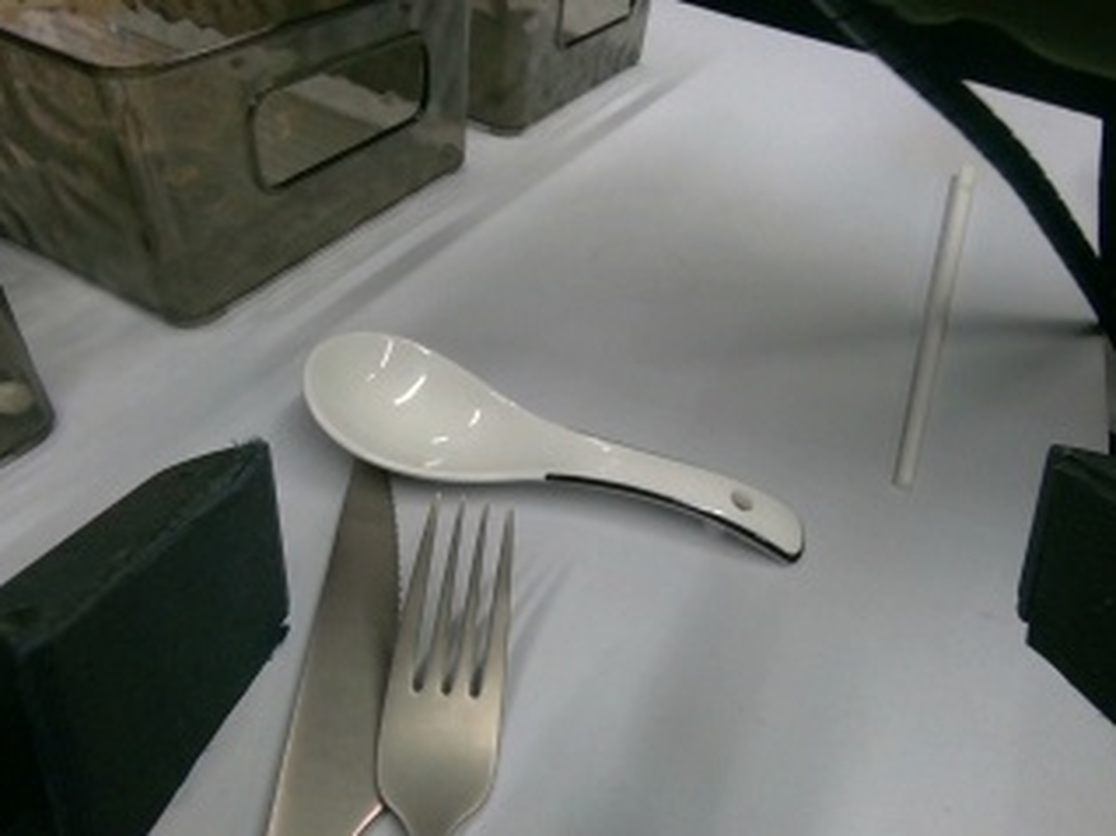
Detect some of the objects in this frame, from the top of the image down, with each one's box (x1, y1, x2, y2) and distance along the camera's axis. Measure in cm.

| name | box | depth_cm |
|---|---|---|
| white stick | [896, 164, 976, 490] | 36.3 |
| white ceramic spoon | [304, 332, 805, 563] | 20.4 |

